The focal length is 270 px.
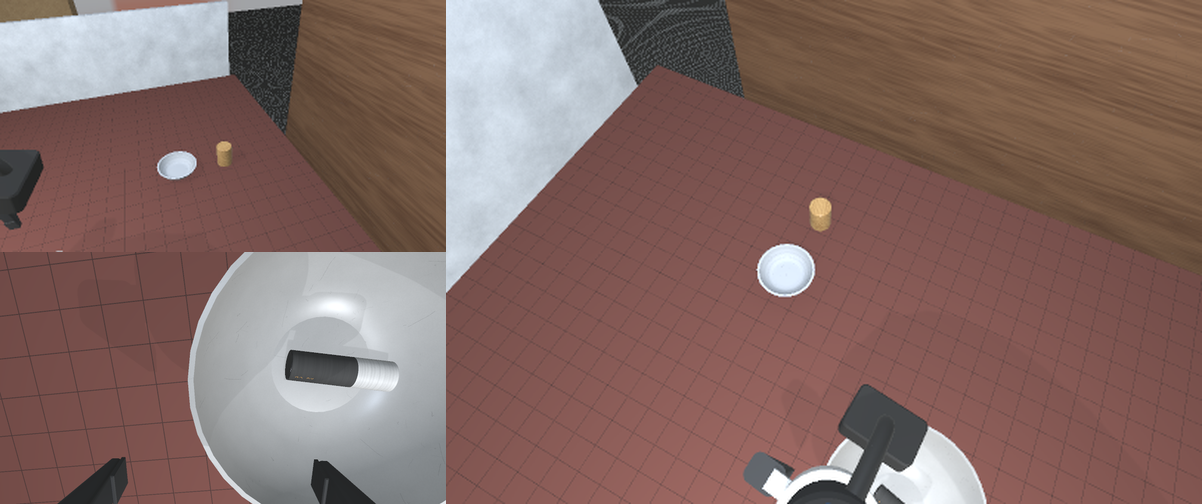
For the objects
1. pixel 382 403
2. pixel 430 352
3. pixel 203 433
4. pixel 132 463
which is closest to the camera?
pixel 203 433

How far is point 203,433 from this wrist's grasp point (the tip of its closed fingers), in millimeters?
30

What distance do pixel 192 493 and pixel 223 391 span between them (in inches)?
4.18

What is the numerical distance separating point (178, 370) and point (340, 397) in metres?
0.124

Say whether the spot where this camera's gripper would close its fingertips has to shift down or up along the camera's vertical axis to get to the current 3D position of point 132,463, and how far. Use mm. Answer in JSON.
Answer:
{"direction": "down", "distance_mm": 28}

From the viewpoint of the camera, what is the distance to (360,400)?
20.3cm

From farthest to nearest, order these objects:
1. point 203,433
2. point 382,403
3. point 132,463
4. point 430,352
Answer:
point 132,463, point 382,403, point 430,352, point 203,433

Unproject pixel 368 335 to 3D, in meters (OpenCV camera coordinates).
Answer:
(0.104, -0.030, 0.194)

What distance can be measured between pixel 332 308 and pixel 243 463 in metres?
0.122

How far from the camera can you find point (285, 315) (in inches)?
7.53

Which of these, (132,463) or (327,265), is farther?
(132,463)

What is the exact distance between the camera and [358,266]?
0.166 m

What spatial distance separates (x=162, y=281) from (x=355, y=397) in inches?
6.55

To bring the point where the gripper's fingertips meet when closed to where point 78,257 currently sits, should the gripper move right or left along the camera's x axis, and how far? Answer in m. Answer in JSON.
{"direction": "left", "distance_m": 0.102}

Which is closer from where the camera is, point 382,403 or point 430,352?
point 430,352

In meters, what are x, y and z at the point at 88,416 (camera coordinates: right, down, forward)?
(-0.108, 0.031, 0.219)

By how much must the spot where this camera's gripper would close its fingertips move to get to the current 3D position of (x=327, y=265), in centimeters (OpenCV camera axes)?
(6.5, -11.1, 4.3)

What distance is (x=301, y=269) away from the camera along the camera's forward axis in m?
0.166

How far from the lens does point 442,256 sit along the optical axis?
0.467 ft

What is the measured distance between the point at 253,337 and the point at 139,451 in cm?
13.1

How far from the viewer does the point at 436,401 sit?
176 millimetres

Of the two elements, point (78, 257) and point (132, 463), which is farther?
point (132, 463)

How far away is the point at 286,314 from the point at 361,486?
0.410 ft

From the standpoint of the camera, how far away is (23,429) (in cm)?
22.4

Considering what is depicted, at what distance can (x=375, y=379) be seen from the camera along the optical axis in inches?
6.98

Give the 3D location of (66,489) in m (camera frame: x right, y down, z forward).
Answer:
(-0.135, 0.096, 0.234)

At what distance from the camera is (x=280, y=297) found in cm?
18.0
